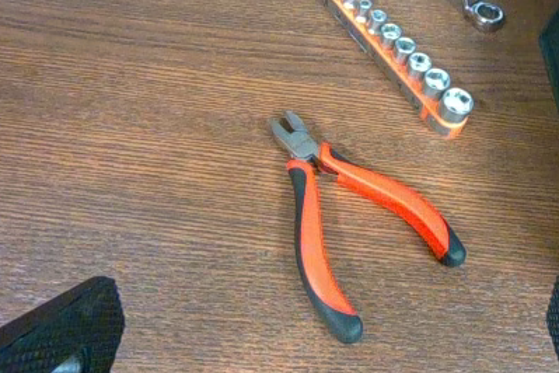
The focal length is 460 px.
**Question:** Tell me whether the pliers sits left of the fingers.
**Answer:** Yes.

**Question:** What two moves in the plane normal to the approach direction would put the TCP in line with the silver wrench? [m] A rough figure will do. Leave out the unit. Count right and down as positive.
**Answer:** [0.09, -0.02]

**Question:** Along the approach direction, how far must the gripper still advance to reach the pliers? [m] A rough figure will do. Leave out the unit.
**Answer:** 0.12

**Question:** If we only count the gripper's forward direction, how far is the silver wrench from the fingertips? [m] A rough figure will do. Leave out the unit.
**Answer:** 0.23

